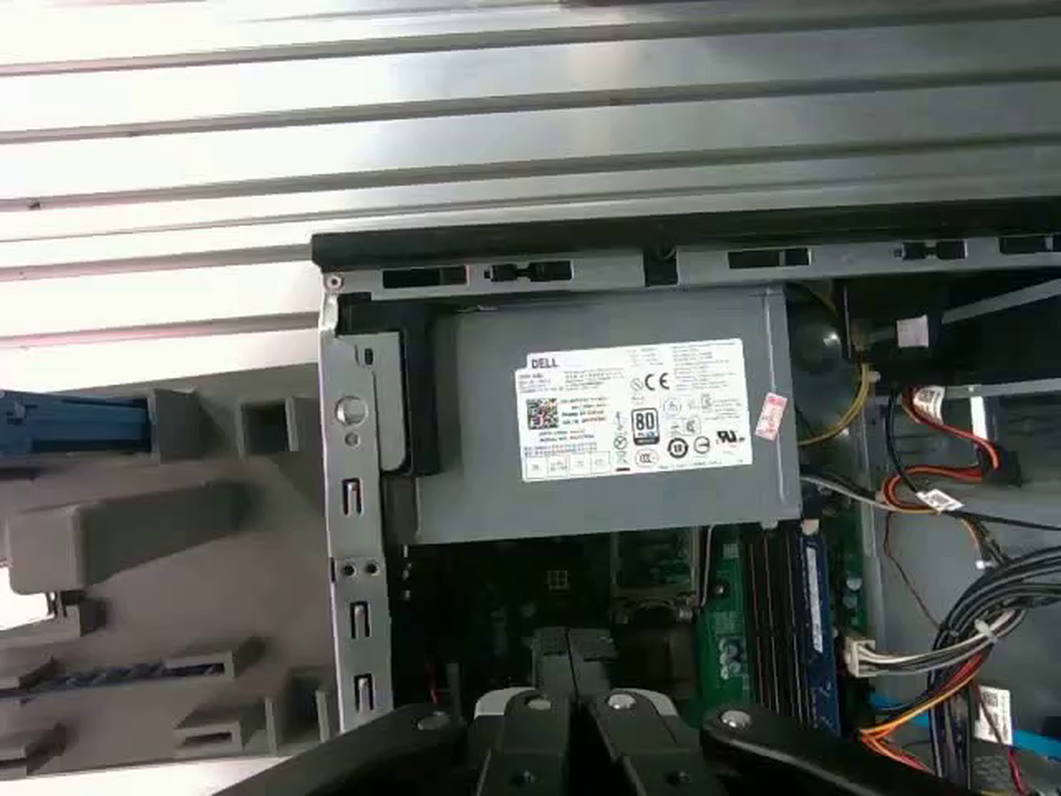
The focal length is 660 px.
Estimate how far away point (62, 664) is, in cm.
35.9
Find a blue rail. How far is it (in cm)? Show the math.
Pixel: (67, 422)
Edge pixels: (75, 397), (75, 451)
Apparent size = 451 − 397 = 54 px
Real size ≈ 2.4 cm
Distance from the camera = focal length × real size / apparent size = 660 × 2.4 / 54 = 29.3 cm
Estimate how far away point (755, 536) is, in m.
0.35
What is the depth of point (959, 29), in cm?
39.6
